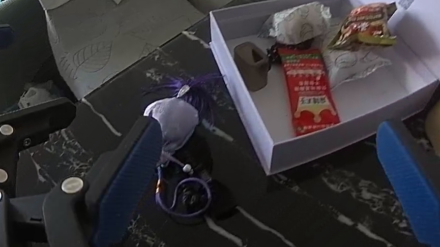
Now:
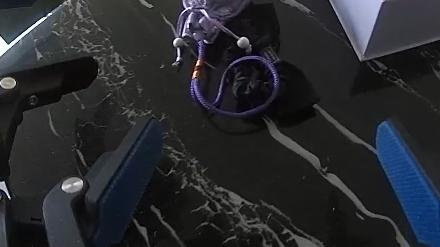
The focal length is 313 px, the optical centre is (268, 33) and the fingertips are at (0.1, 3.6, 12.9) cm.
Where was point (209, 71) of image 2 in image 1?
[166, 185]
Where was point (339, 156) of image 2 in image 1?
[254, 237]
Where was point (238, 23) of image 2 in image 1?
[182, 152]
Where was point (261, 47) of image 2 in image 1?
[199, 170]
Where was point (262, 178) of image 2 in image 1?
out of view
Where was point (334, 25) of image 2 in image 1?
[250, 149]
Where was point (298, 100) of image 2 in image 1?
[224, 206]
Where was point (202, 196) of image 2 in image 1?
out of view
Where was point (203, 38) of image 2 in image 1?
[160, 164]
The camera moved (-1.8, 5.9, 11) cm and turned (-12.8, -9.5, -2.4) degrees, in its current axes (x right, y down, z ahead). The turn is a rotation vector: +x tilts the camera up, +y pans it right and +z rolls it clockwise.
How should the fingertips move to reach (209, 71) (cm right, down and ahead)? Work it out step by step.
In image 1: (166, 185)
Lens distortion: too large to triangulate
Depth ~ 21.5 cm
Right of the camera = (x - centre x) * depth / focal length = (209 - 268) * 21.5 / 313 = -4.1 cm
Down from the camera = (y - centre y) * depth / focal length = (71 - 33) * 21.5 / 313 = 2.6 cm
Offset = (right, down, depth) - fingertips = (-4.1, 2.6, 21.5) - (0.1, 3.6, 12.9) = (-4.2, -1.0, 8.6) cm
Would closing now pinch that exact spot? no
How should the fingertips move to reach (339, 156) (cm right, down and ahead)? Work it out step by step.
In image 1: (254, 237)
Lens distortion: too large to triangulate
Depth ~ 17.5 cm
Right of the camera ~ 4.3 cm
Down from the camera ~ 7.4 cm
Offset = (right, down, depth) - fingertips = (4.3, 7.4, 17.5) - (0.1, 3.6, 12.9) = (4.2, 3.8, 4.6) cm
Would closing now pinch that exact spot? no
